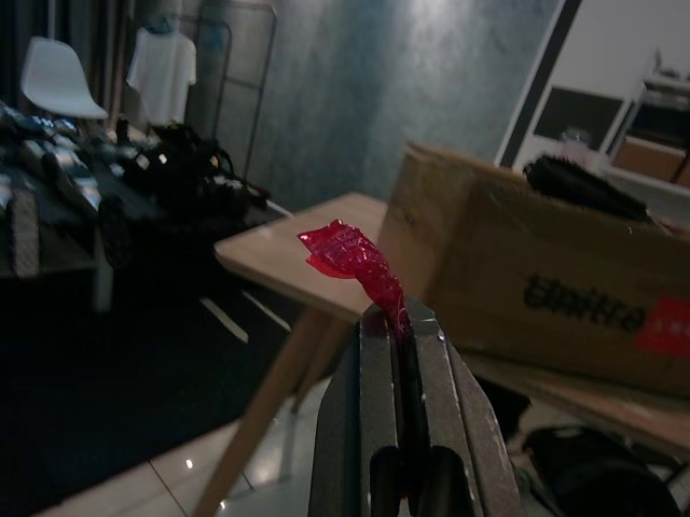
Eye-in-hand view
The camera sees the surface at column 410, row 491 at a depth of 70 mm.
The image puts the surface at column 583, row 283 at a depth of 492 mm.
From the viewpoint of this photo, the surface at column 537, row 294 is 492 mm away.
